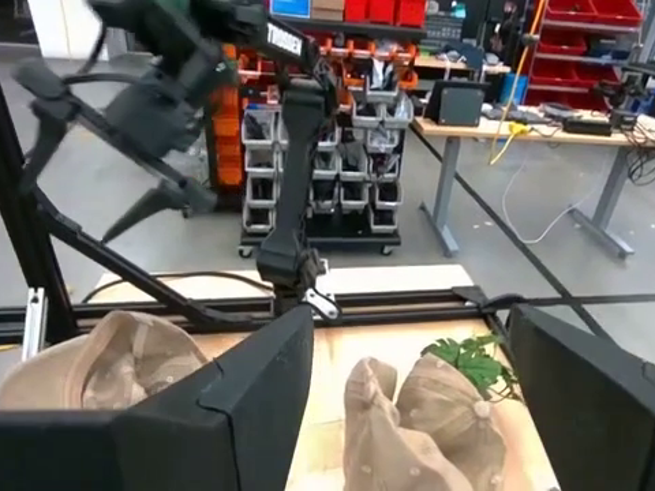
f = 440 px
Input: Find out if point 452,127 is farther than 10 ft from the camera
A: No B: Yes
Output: A
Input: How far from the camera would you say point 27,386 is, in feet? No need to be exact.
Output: 2 ft
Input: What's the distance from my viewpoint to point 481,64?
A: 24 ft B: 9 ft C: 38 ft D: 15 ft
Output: D
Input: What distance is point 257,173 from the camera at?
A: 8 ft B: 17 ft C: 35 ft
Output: A
